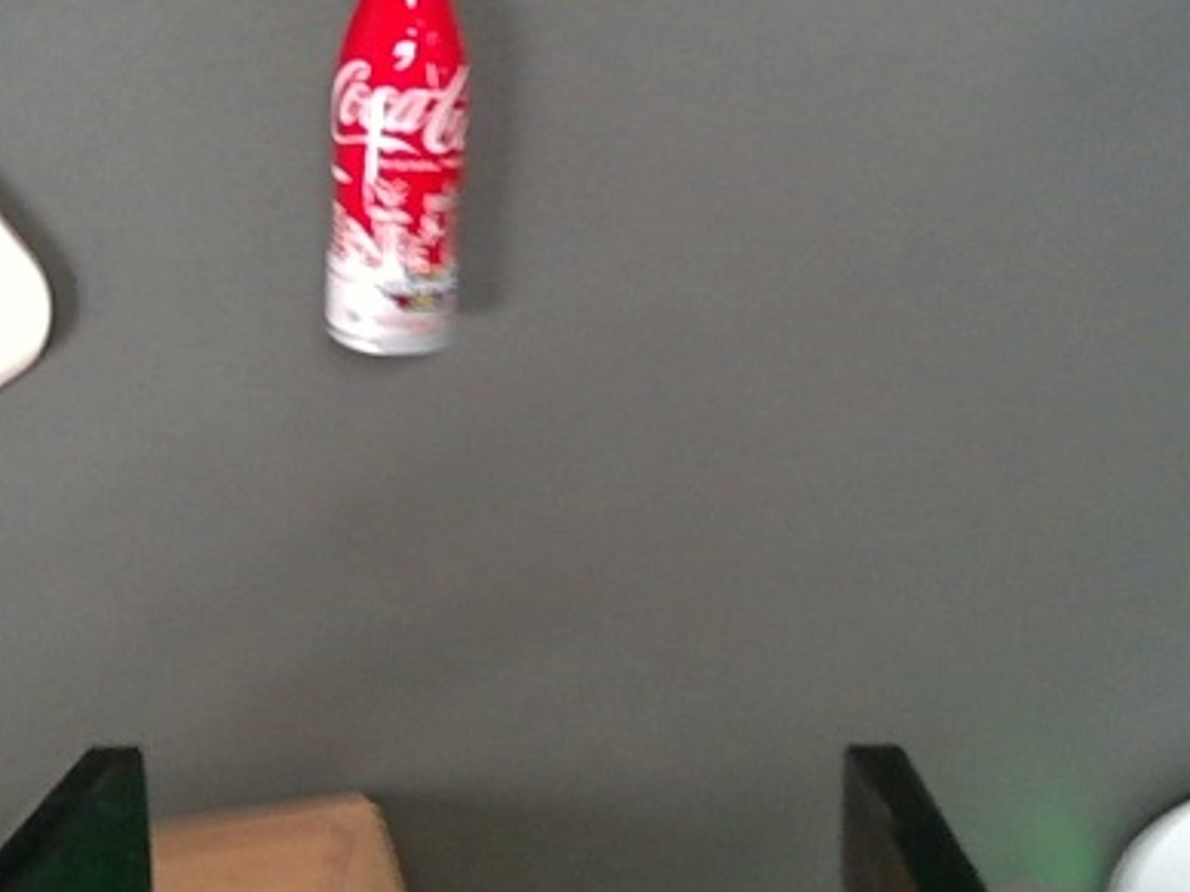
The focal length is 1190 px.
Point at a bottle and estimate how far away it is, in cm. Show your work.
Position in the image: (403, 62)
Edge pixels: (332, 107), (467, 111)
Apparent size = √((467 - 332)² + (111 - 107)²) = 135 px
True size ≈ 5.2 cm
Depth = focal length · true size / apparent size = 1190 · 5.2 / 135 = 45.8 cm
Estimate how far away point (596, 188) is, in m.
0.489
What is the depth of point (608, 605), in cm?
54.9
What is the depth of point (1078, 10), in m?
0.467
